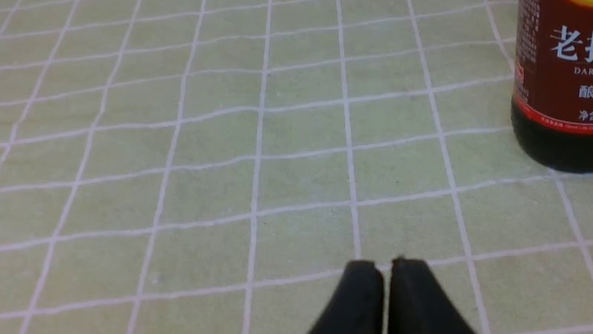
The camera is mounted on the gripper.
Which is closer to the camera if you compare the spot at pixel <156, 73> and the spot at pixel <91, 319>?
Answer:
the spot at pixel <91, 319>
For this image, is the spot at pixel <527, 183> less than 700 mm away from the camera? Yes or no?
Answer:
yes
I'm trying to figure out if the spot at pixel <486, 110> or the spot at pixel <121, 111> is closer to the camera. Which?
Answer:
the spot at pixel <486, 110>
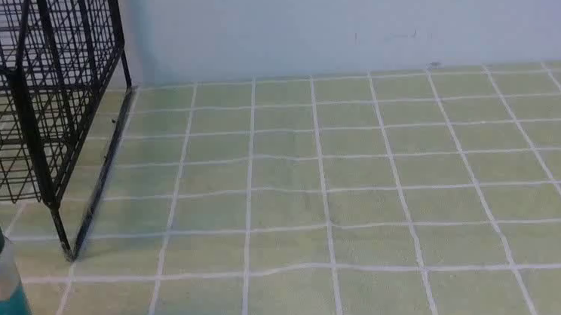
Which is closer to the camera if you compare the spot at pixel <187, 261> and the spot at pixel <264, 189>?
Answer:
the spot at pixel <187, 261>
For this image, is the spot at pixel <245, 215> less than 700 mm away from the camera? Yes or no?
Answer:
yes
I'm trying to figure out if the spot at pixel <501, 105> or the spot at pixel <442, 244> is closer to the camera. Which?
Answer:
the spot at pixel <442, 244>
